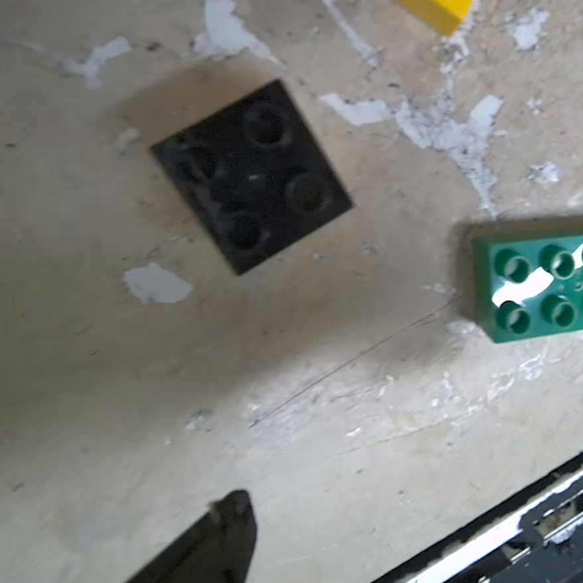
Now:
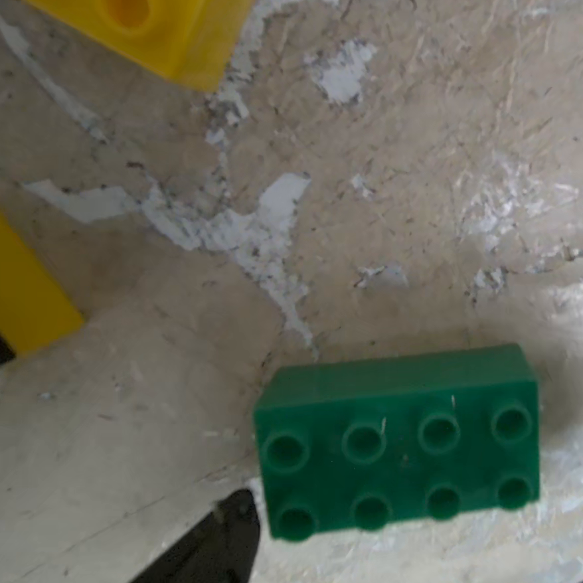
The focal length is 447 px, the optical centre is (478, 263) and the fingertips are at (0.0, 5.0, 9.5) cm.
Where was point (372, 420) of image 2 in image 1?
[570, 250]
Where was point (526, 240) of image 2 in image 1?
out of view
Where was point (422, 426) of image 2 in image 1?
out of view
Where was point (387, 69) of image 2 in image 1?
[554, 28]
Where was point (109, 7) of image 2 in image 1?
out of view
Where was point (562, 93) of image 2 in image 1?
out of view
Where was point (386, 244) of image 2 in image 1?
[547, 149]
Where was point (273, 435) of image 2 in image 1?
[512, 259]
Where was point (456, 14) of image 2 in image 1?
out of view
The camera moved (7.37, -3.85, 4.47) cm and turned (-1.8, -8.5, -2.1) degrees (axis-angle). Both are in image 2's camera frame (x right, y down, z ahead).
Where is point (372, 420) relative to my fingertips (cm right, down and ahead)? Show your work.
Same point in image 1: (570, 250)
Lens distortion: small
Corrected for the turn = (570, 250) rotated by (1.8, 8.5, 2.1) degrees = (643, 240)
Shift in x = 643 - 372 = 271 px
Pixels from centre = 643 - 478 = 165 px
Depth = (focal length * move right - pixels from centre * move ahead) / shift = (447 * 7.37 - 165 * 4.47) / 271 = (3294.39 - 737.55) / 271 = 2556.84 / 271 = 9.4 cm
Right of the camera ~ -2.2 cm
Down from the camera ~ 3.1 cm
From the fingertips = (right, down, depth) - fingertips = (-2.2, 3.1, 9.4) - (0.0, 5.0, 9.5) = (-2.2, -1.9, -0.1) cm
Between the fingers? maybe
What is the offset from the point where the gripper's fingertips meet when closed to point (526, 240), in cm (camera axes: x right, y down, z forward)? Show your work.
Same point in image 1: out of view, so can't triangulate
Depth ~ 11.7 cm
Right of the camera = (x - centre x) * depth / focal length = (526 - 478) * 11.7 / 447 = 1.3 cm
Down from the camera = (y - centre y) * depth / focal length = (240 - 263) * 11.7 / 447 = -0.6 cm
From the fingertips = (right, down, depth) - fingertips = (1.3, -0.6, 11.7) - (0.0, 5.0, 9.5) = (1.3, -5.6, 2.2) cm
Between the fingers? no
